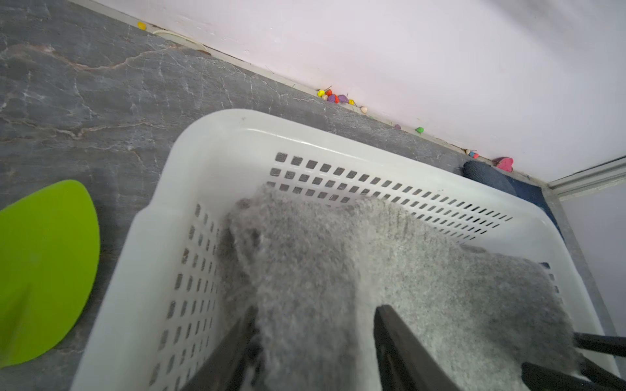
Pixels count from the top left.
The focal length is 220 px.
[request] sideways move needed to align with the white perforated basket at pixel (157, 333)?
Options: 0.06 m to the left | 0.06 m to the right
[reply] 0.06 m to the left
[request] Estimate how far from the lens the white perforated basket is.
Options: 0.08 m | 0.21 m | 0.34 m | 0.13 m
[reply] 0.08 m
